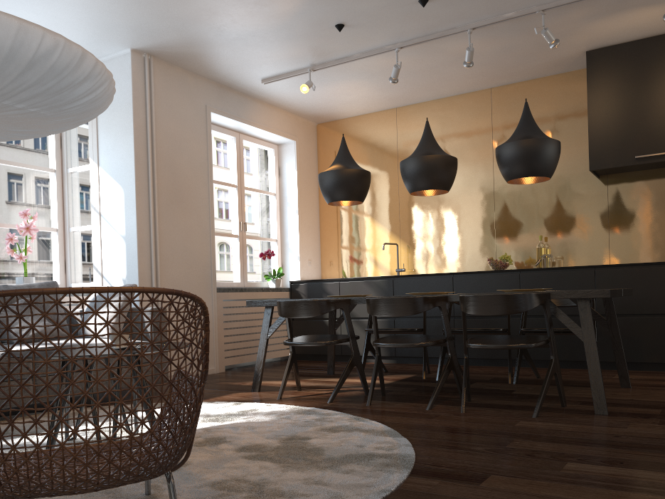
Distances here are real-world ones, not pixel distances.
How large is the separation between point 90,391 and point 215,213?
161ft

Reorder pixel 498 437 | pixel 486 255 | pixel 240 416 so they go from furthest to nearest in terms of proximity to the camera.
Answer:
pixel 486 255 → pixel 240 416 → pixel 498 437

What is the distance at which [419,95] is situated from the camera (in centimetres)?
681

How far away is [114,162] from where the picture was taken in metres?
5.39

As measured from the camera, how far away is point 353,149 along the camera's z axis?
7.47 m

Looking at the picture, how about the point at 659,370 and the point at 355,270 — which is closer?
the point at 659,370

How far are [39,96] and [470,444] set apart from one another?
7.53ft

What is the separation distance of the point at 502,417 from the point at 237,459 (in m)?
1.54

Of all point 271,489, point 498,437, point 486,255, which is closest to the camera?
point 271,489

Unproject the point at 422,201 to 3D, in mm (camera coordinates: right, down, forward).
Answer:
(982, -525, 6990)

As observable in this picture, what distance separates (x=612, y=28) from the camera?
530cm

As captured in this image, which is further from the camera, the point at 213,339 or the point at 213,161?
the point at 213,161

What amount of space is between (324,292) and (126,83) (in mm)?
2836

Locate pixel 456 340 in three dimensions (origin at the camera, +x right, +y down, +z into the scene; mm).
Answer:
(1180, 868, 5964)

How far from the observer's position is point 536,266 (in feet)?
20.7

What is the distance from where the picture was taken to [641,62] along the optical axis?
5.51 metres

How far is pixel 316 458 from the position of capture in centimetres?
256

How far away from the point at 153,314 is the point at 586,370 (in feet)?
11.7

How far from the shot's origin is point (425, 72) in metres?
6.16

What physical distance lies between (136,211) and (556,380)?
3.51m

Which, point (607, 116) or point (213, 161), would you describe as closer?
point (607, 116)

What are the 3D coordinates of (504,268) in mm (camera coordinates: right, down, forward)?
(1628, 185, 5987)

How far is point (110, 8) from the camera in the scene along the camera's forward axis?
463 centimetres
